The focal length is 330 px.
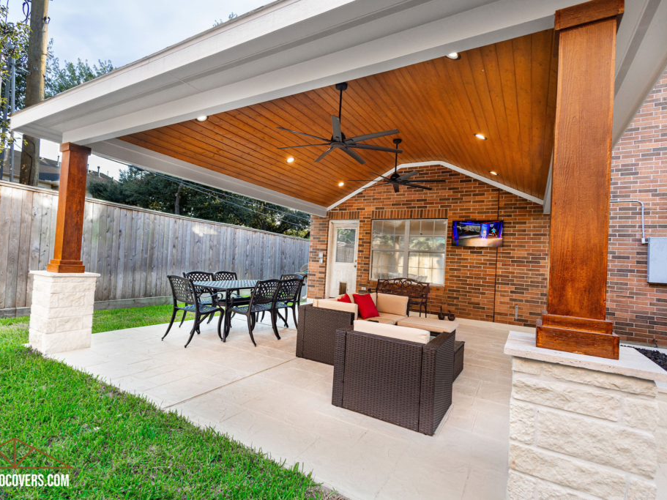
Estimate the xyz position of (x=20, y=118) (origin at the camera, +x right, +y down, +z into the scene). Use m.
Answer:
(-3.48, -1.46, 3.49)

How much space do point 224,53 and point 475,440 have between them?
3130mm

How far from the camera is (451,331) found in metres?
3.36

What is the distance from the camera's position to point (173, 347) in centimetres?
389

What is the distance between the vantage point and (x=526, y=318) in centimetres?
620

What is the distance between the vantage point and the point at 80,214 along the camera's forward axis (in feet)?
12.5

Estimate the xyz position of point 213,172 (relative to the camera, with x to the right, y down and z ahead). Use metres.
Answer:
(-2.08, -1.34, 5.58)

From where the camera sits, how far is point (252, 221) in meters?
16.7

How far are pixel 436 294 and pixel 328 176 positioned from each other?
3257 millimetres

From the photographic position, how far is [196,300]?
4.06 m

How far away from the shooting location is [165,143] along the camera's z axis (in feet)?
14.6

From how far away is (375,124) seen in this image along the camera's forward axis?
4.60 m

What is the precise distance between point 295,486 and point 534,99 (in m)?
3.57

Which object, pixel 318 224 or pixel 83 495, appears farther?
pixel 318 224

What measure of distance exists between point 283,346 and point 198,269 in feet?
13.5

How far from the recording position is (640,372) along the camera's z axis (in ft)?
3.98

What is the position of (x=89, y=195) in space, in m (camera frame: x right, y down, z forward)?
(-9.61, -2.17, 12.51)

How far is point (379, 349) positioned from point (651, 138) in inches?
207

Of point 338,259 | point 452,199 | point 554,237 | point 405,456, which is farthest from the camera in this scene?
point 338,259

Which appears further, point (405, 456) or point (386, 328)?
point (386, 328)

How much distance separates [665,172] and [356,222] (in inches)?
204

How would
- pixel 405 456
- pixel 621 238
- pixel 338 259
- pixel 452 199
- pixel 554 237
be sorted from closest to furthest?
pixel 554 237 → pixel 405 456 → pixel 621 238 → pixel 452 199 → pixel 338 259

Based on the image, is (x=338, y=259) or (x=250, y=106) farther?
(x=338, y=259)
